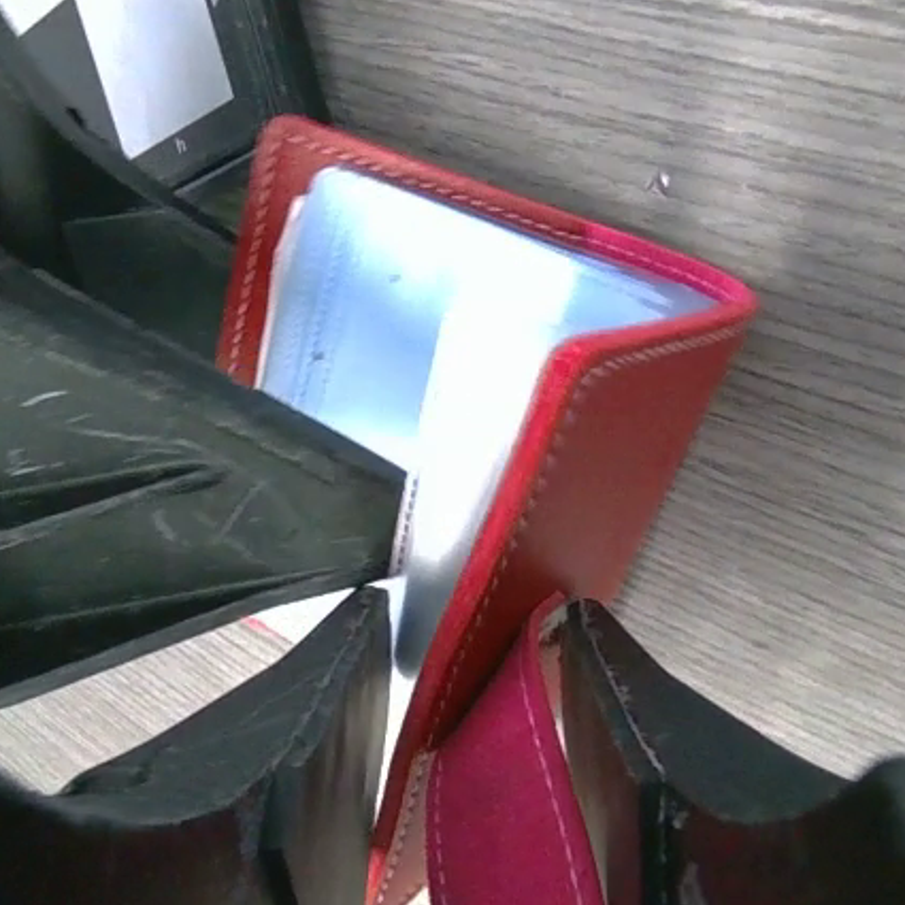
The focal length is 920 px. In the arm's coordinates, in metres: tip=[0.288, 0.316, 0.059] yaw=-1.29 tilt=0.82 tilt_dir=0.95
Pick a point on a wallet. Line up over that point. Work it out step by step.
Wallet: pixel (529, 520)
Where the gripper would land: (596, 545)
Gap right in the picture ≈ 0.021 m (measured in the arm's xy plane; from this camera angle, the point appears left of the landing spot)
Gap up in the picture ≈ 0.023 m
Picture right, in the arm's axes = (cos(yaw), sin(yaw)) = (cos(-1.29), sin(-1.29)) = (0.277, -0.961)
Picture up, in the arm's axes = (-sin(yaw), cos(yaw)) = (0.961, 0.277)
Move = gap right * picture right + gap up * picture up = 0.021 * (0.277, -0.961) + 0.023 * (0.961, 0.277) = (0.028, -0.014) m
Target = tip + move = (0.288, 0.316) + (0.028, -0.014) = (0.316, 0.302) m
Length of the move = sqrt(0.028^2 + (-0.014)^2) = 0.031 m
Lined up before moving (within 0.02 m)? 0.031 >= 0.02, so no
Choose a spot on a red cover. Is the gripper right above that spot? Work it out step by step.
Red cover: pixel (629, 382)
Where the gripper would land: (596, 545)
Gap right in the picture ≈ 0.028 m
Gap up in the picture ≈ 0.040 m
Picture right, in the arm's axes = (cos(yaw), sin(yaw)) = (cos(-1.29), sin(-1.29)) = (0.277, -0.961)
Picture up, in the arm's axes = (-sin(yaw), cos(yaw)) = (0.961, 0.277)
Move = gap right * picture right + gap up * picture up = 0.028 * (0.277, -0.961) + 0.040 * (0.961, 0.277) = (0.046, -0.016) m
Target = tip + move = (0.288, 0.316) + (0.046, -0.016) = (0.334, 0.300) m
Length of the move = sqrt(0.046^2 + (-0.016)^2) = 0.049 m
Lined up (within 0.02 m)? 0.049 >= 0.02, so no
